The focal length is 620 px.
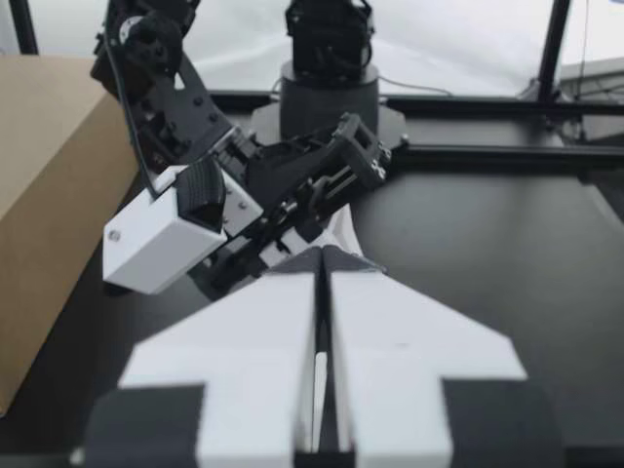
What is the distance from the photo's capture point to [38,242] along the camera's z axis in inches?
18.94

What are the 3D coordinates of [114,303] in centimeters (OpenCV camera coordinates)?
(-18.8, 6.4, 54.0)

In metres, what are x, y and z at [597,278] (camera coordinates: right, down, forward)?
(0.248, 0.045, 0.580)

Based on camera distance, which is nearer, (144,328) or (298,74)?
(144,328)

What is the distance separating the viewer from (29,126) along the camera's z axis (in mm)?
540

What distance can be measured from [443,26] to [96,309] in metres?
0.692

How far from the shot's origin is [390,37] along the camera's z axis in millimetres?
1021

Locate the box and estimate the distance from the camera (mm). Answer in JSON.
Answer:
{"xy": [44, 195], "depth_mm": 487}

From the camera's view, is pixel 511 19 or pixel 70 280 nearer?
pixel 70 280

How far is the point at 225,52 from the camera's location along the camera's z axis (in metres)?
1.046

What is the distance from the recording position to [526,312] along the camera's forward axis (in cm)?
53.9

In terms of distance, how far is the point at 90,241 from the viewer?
0.589 meters

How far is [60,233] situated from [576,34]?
968 mm

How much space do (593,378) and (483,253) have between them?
0.556ft

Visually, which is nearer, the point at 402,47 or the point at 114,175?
the point at 114,175

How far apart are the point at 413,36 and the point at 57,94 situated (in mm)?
592

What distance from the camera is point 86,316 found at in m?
0.525

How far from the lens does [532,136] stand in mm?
830
